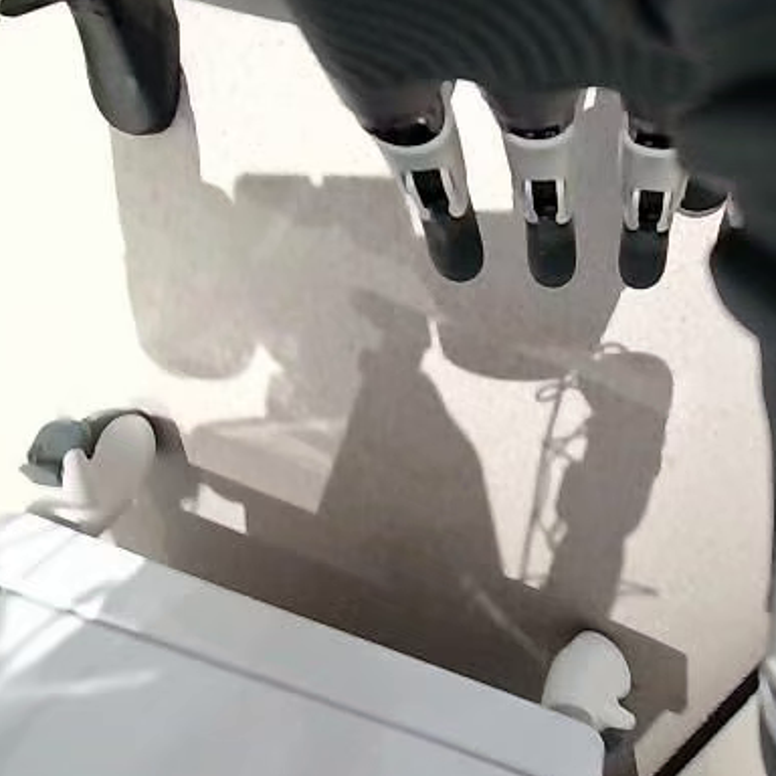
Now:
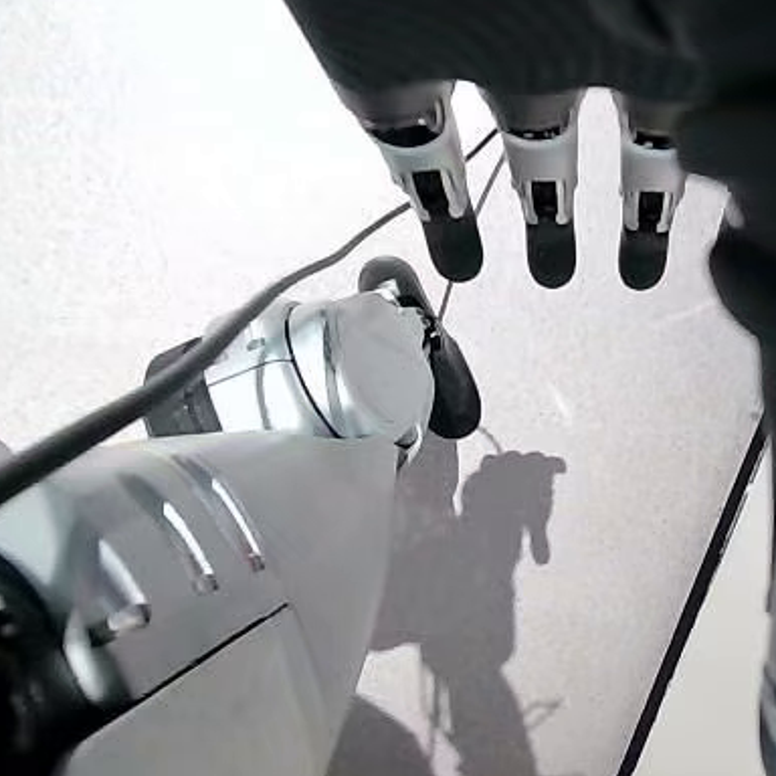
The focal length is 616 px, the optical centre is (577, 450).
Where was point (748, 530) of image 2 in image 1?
out of view
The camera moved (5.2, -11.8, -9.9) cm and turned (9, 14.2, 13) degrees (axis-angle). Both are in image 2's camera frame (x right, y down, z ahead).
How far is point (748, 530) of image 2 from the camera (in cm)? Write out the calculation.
In image 1: out of view, so can't triangulate
Estimated depth: about 76.7 cm
